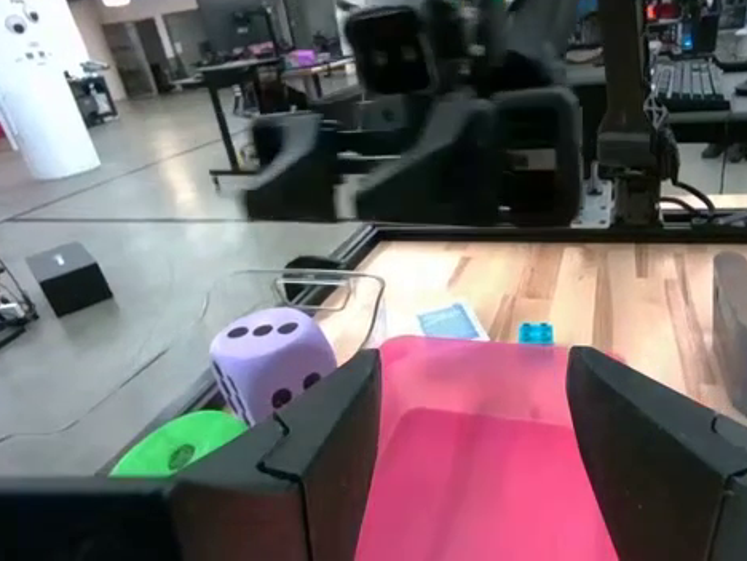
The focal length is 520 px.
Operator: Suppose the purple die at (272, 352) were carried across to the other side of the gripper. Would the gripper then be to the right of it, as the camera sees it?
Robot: No.
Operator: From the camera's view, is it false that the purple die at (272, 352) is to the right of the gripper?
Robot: Yes.
